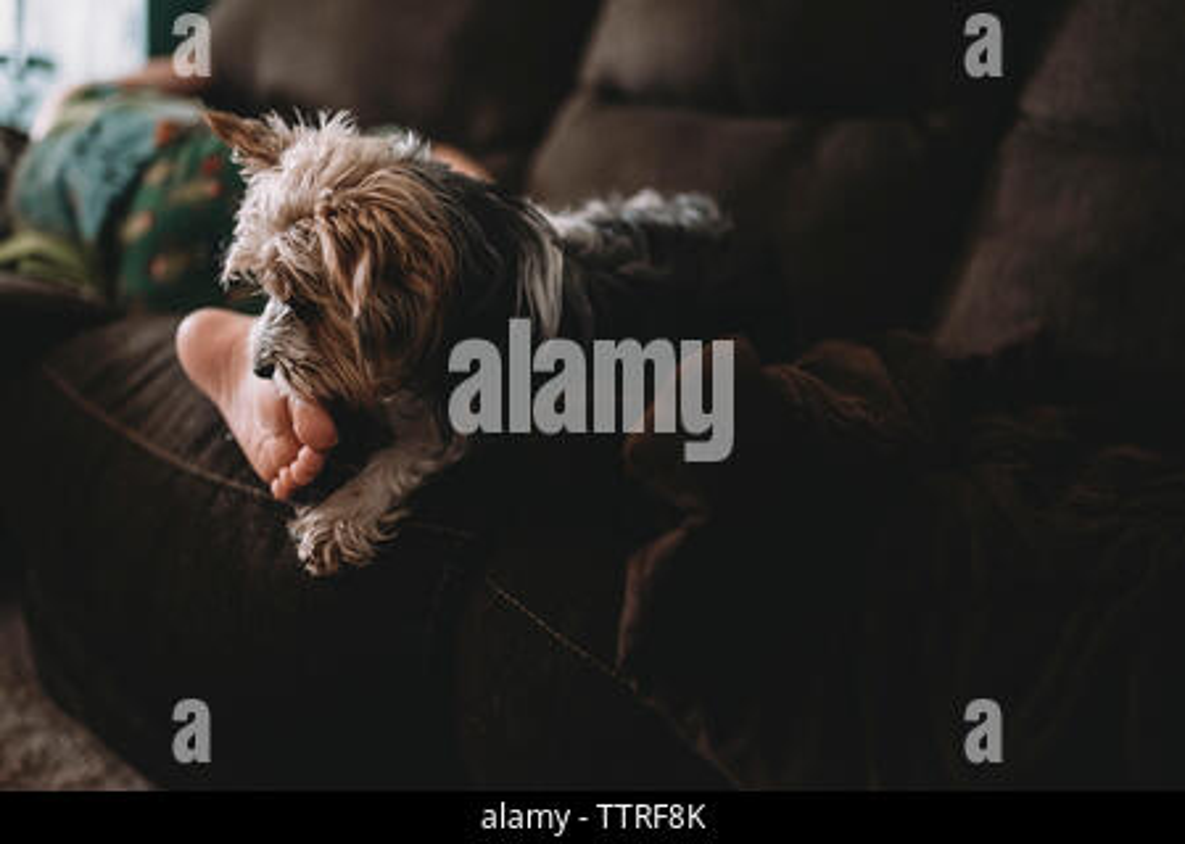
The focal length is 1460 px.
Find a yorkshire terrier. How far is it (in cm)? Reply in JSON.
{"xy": [420, 294], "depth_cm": 104.5}
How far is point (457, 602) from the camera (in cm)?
110.9
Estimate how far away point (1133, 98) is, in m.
1.265
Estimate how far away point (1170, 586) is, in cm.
94.0
